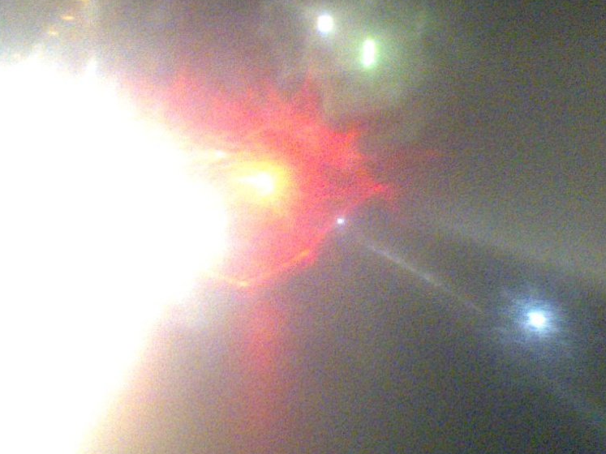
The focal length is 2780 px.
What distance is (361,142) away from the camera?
28698mm

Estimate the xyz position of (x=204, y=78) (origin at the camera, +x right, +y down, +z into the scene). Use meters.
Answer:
(-1.03, -1.53, 28.77)

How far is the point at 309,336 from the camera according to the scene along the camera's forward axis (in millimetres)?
29081

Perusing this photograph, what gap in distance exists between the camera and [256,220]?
28.9 m

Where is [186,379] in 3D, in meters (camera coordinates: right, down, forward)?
(-1.21, 1.57, 28.91)

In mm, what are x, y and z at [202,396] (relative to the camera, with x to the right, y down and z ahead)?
(-1048, 1752, 28922)

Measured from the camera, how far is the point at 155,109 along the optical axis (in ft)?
94.9

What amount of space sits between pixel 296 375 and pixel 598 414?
43.6ft

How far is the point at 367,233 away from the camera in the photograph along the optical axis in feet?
94.7

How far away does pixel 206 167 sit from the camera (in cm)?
2891

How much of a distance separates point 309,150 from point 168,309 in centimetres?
220

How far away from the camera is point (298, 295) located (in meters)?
29.0

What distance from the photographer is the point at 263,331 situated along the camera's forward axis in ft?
94.7

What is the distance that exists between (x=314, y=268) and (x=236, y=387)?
1.48 meters

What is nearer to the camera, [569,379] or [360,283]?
[569,379]

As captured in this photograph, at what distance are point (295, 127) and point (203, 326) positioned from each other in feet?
7.46

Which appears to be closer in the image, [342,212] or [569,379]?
[569,379]

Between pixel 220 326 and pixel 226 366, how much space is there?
0.42 metres

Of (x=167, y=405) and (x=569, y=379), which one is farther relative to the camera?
(x=167, y=405)

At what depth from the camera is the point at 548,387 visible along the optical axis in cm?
1802

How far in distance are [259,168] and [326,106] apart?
951mm
